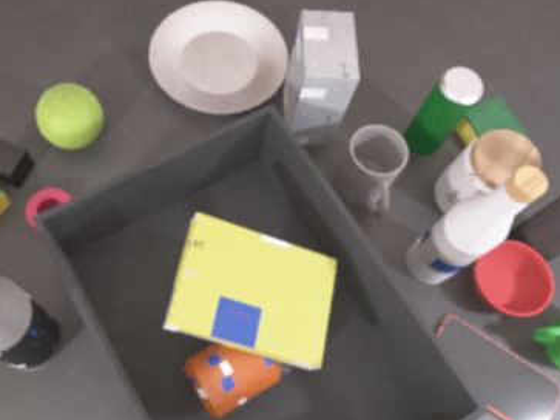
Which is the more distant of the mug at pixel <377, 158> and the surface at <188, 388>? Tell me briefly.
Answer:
Looks like the mug at pixel <377, 158>.
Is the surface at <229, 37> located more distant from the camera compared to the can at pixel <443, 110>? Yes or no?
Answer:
Yes.
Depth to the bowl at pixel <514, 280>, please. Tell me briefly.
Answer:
71.9 centimetres.
